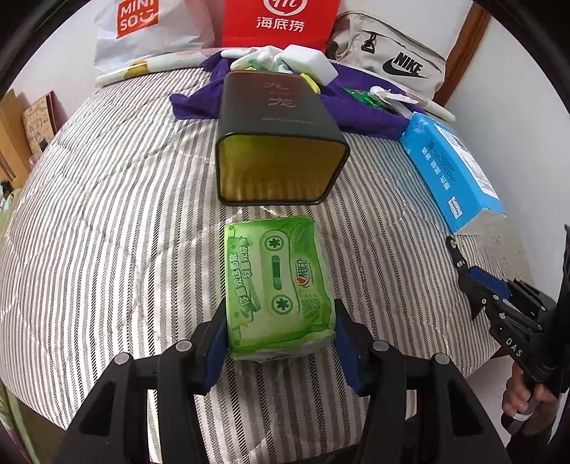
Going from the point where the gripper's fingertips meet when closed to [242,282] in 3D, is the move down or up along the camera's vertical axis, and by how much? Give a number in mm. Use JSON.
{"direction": "up", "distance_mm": 18}

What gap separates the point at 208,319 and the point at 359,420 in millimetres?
117

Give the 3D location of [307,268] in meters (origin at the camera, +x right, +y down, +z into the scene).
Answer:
(0.013, 0.011, 0.110)

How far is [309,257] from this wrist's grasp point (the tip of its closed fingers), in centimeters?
3.8

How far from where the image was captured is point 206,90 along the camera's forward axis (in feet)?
0.546

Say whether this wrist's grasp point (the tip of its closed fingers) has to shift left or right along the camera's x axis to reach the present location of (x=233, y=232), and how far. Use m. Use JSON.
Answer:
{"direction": "left", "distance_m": 0.026}

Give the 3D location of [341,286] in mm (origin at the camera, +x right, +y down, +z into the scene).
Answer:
(40, 26, 142)

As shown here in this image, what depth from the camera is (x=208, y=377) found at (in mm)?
65

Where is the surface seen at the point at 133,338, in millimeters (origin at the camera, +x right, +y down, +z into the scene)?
(-90, 55, 102)

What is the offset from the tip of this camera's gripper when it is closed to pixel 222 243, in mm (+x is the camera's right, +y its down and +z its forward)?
(-39, -37, 10)

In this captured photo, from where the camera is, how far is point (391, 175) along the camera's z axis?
0.211 meters

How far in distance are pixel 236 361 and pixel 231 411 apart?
1.24 inches

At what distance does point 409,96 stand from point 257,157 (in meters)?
0.507

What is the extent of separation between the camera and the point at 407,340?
0.132 meters

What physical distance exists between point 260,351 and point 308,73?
309mm

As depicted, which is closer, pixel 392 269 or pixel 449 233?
pixel 392 269

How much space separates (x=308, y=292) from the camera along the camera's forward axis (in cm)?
10.4

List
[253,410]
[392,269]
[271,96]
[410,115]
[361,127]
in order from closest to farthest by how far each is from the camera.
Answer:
[253,410], [271,96], [392,269], [361,127], [410,115]

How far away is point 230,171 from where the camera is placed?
0.125 meters

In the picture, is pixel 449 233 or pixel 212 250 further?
pixel 449 233

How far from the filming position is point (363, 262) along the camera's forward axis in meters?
0.154

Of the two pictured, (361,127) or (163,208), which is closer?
(163,208)

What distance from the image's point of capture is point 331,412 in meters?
0.103

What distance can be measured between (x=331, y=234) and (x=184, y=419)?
0.146 metres

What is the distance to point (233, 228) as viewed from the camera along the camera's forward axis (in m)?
0.119

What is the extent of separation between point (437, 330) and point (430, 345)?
0.053 ft

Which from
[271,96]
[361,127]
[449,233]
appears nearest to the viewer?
[271,96]
